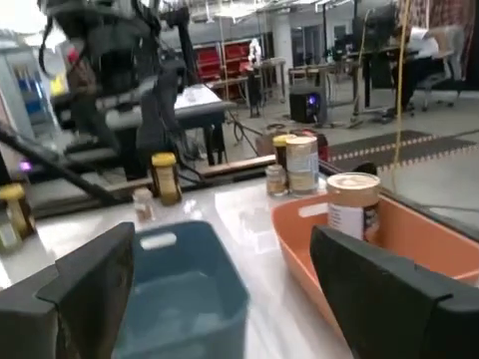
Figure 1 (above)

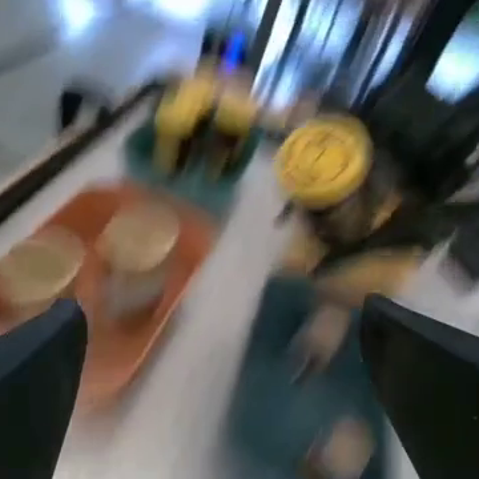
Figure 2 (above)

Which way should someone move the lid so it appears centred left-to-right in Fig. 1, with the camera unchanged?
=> Right
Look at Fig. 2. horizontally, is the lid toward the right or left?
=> Right
